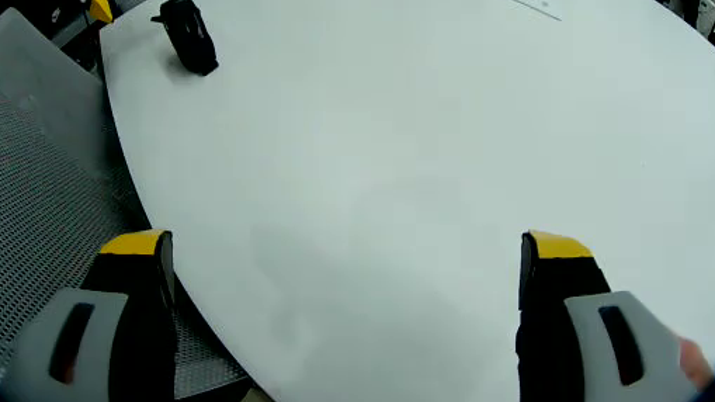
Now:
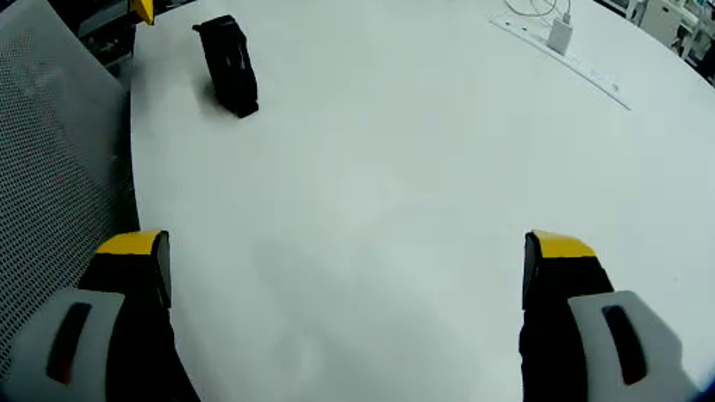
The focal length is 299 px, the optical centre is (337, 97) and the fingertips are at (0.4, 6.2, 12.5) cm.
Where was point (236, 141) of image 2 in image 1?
[208, 107]
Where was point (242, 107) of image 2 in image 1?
[205, 67]
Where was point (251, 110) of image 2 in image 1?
[213, 68]
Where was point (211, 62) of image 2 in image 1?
[172, 35]
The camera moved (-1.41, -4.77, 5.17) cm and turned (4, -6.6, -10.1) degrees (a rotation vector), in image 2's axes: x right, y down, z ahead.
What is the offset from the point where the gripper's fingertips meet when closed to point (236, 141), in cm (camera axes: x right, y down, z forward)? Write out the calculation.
In image 1: (208, 107)
Lens distortion: too large to triangulate
Depth by eye ≈ 27.8 cm
Right of the camera ≈ -9.8 cm
Down from the camera ≈ 4.3 cm
From the fingertips = (right, down, depth) - fingertips = (-9.8, 4.3, 27.8) - (0.4, 6.2, 12.5) = (-10.2, -1.9, 15.3) cm
Between the fingers? no
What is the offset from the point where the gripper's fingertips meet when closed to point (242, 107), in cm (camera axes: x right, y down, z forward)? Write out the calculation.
In image 1: (205, 67)
Lens distortion: too large to triangulate
Depth by eye ≈ 30.1 cm
Right of the camera ≈ -9.9 cm
Down from the camera ≈ 1.1 cm
From the fingertips = (right, down, depth) - fingertips = (-9.9, 1.1, 30.1) - (0.4, 6.2, 12.5) = (-10.3, -5.1, 17.6) cm
Between the fingers? no
